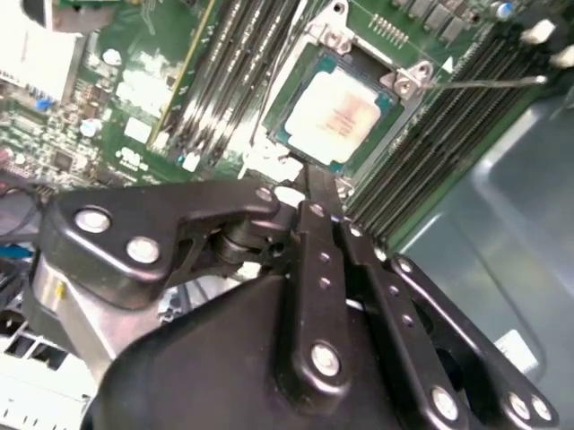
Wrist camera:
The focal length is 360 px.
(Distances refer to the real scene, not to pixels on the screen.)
1. Q: distance between the spot at (225, 299) and the spot at (365, 22)?
The distance is about 165 mm.
2. Please determine how far apart the spot at (100, 272) and the spot at (558, 397) are.
About 150 mm apart.
3. What depth does the camera see the spot at (310, 222) at?
111 mm.
